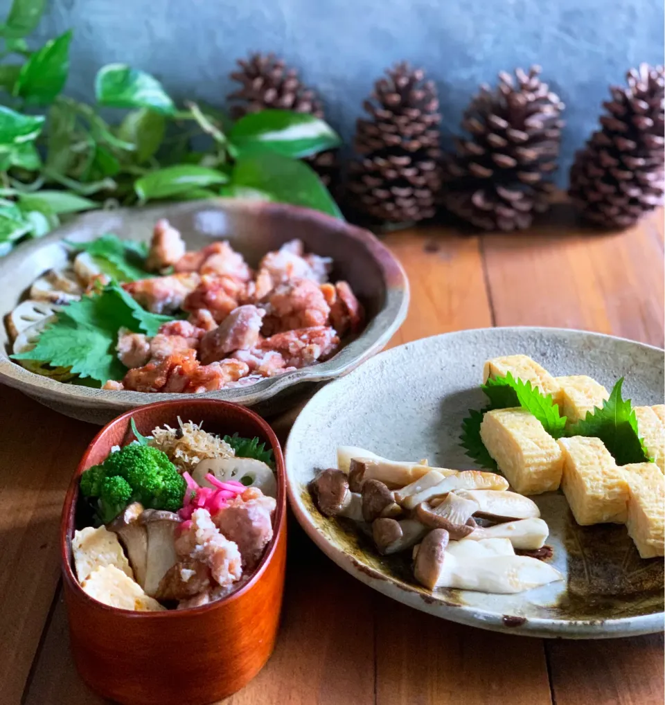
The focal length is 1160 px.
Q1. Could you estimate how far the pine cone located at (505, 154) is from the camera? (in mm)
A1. Approx. 835 millimetres.

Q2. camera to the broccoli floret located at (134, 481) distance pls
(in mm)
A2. Approx. 536 millimetres.

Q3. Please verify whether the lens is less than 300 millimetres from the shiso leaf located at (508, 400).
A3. No.

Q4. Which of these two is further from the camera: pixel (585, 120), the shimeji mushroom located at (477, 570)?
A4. Pixel (585, 120).

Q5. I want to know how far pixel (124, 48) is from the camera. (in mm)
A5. Approx. 866 millimetres.

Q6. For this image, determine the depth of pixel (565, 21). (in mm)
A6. Approx. 835 millimetres.

